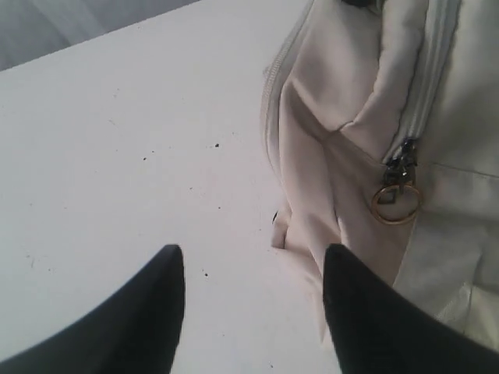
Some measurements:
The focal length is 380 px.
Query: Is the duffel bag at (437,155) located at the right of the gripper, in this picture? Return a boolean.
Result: true
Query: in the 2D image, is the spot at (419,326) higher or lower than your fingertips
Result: lower
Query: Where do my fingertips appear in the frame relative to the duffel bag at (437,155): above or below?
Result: below
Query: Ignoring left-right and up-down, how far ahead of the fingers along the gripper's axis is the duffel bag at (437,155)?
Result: 11.4 centimeters
